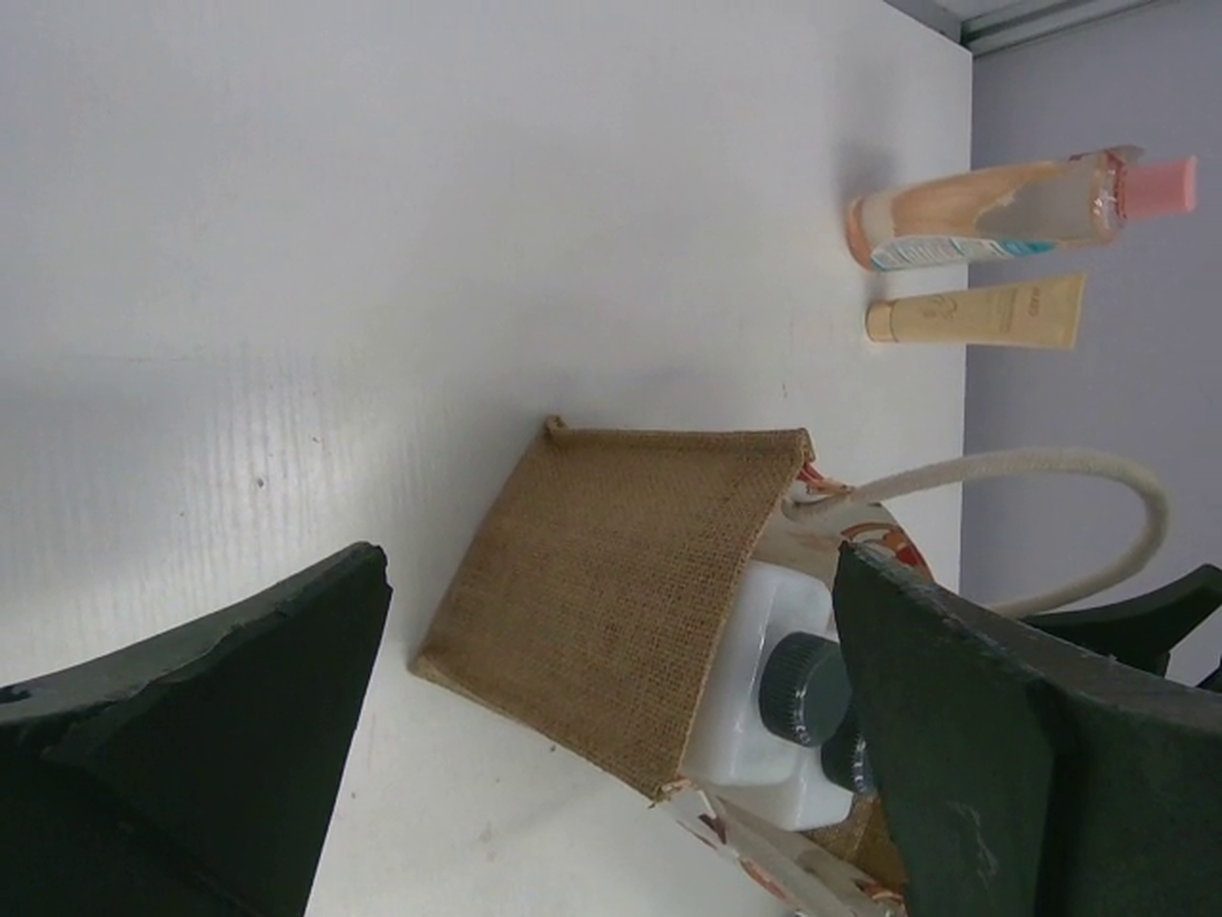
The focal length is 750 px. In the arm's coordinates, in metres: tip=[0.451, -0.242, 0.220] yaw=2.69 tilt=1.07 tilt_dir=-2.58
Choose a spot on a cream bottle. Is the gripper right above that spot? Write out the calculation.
Cream bottle: pixel (1007, 211)
Spot straight below the gripper: (271, 496)
Gap right in the image ≈ 0.405 m
Gap up in the image ≈ 0.167 m
Image right, in the arm's axes = (cos(yaw), sin(yaw)) = (cos(2.69), sin(2.69)) = (-0.900, 0.436)
Image up, in the arm's axes = (-sin(yaw), cos(yaw)) = (-0.436, -0.900)
Move = gap right × image right + gap up × image up = 0.405 × (-0.900, 0.436) + 0.167 × (-0.436, -0.900) = (-0.437, 0.026) m
New position = tip + move = (0.451, -0.242) + (-0.437, 0.026) = (0.014, -0.216) m
Length of the move = √((-0.437)² + 0.026²) = 0.438 m
Lined up (within 0.02 m)? 0.438 ≥ 0.02, so no
